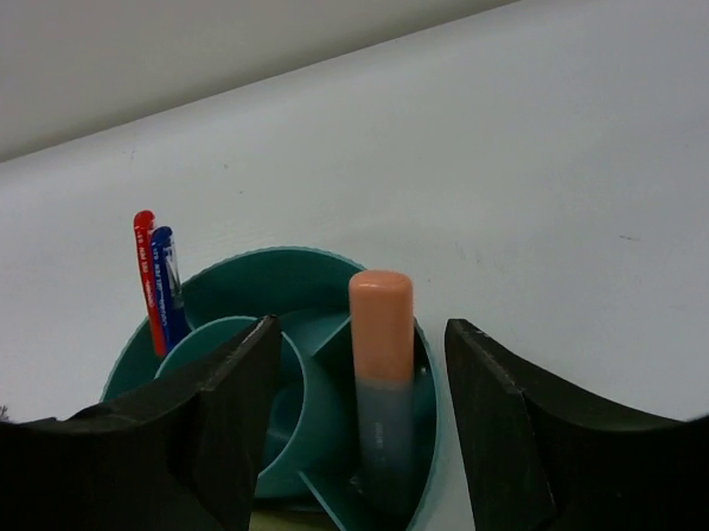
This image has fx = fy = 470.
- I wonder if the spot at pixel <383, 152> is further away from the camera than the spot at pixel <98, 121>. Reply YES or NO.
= NO
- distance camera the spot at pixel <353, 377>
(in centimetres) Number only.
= 20.6
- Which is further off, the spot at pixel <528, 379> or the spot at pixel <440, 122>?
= spot at pixel <440, 122>
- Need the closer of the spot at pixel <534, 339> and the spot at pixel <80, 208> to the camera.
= spot at pixel <534, 339>
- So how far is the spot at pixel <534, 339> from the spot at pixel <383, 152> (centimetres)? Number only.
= 17.4
